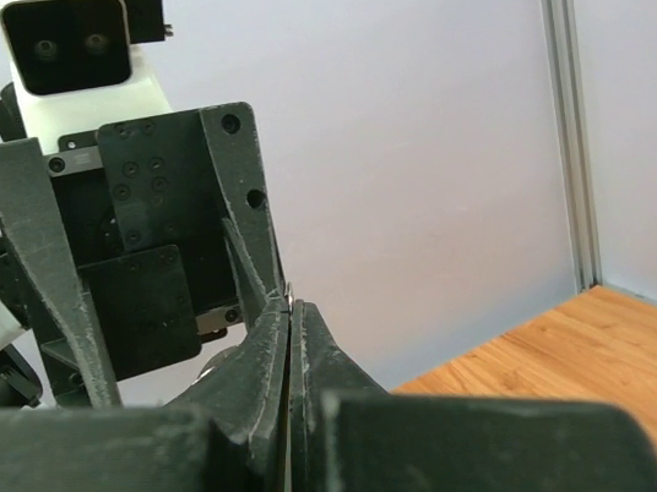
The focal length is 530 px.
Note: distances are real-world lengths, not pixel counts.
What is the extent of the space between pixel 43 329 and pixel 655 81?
2.668 feet

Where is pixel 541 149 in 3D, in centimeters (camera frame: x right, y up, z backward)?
(34.7, 15.7, -88.9)

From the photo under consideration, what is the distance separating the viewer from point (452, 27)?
77.8 cm

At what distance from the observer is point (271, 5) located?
67.5 cm

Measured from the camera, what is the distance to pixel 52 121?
0.209m

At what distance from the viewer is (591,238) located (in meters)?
0.943

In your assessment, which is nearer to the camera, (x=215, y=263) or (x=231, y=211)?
(x=231, y=211)

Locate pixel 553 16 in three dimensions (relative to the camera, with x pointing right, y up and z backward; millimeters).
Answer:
(337, 346, -818)

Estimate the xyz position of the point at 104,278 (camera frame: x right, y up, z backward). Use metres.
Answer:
(-0.087, -0.013, -0.199)

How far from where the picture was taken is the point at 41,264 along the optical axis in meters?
0.166

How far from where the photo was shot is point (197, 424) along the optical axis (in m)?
0.036

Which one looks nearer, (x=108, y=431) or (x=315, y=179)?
(x=108, y=431)

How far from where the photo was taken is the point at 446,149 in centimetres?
82.6

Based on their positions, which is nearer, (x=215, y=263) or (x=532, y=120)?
(x=215, y=263)

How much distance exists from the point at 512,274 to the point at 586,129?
10.33 inches

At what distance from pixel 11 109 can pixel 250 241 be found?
0.170 meters

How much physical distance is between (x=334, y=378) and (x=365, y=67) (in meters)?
0.711

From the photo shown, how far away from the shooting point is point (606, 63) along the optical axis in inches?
31.27

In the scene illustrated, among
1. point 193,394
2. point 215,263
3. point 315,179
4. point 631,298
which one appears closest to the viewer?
point 193,394

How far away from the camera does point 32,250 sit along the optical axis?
6.58 inches

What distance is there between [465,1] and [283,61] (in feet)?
0.942

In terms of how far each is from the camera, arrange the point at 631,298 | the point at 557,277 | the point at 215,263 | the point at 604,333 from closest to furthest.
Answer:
1. the point at 215,263
2. the point at 604,333
3. the point at 631,298
4. the point at 557,277

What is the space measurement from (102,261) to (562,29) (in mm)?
829
